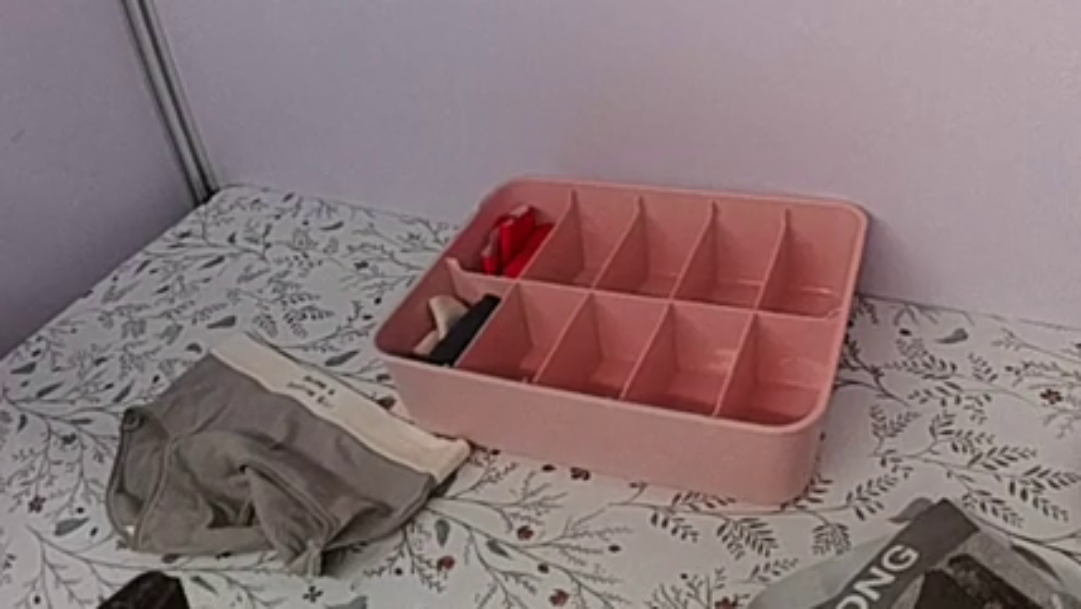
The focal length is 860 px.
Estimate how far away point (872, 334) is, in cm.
60.7
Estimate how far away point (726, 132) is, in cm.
64.2
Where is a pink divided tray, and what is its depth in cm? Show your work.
Pixel: (660, 347)
Endpoints: (417, 282), (837, 359)
Span in pixels = sqrt((837 - 417)^2 + (359 - 282)^2) = 427 px
Physical span ≈ 30.3 cm
Distance = focal length * physical span / span in pixels = 860 * 30.3 / 427 = 61.0 cm
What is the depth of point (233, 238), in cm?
89.6
